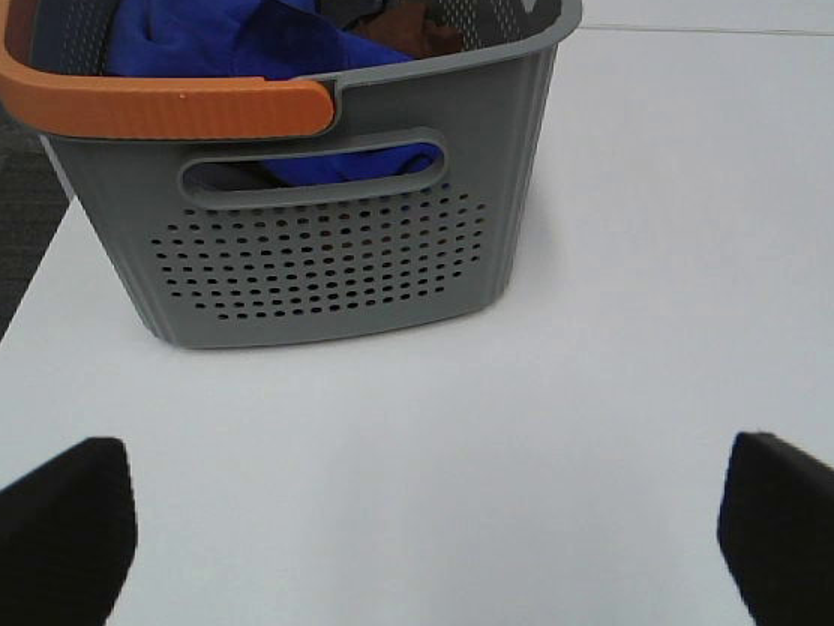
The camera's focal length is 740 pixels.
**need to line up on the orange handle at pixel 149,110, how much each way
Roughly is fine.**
Move 11 centimeters left and 4 centimeters up.

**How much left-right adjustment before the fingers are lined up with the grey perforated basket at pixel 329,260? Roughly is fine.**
About 5 centimeters left.

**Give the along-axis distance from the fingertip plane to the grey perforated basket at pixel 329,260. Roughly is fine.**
27 centimeters along the approach axis.

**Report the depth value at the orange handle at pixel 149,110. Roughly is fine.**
30 centimeters or so.

